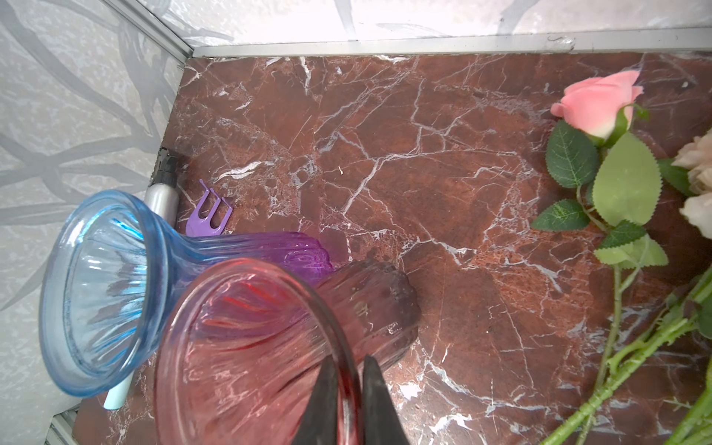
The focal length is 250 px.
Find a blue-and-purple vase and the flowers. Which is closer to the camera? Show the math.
Blue-and-purple vase: pixel (101, 293), depth: about 16.1 cm
Flowers: pixel (596, 100), depth: about 21.6 cm
Depths: 16.1 < 21.6
Answer: blue-and-purple vase
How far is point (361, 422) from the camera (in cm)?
7.6
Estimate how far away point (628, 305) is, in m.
0.220
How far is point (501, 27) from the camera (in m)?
0.300
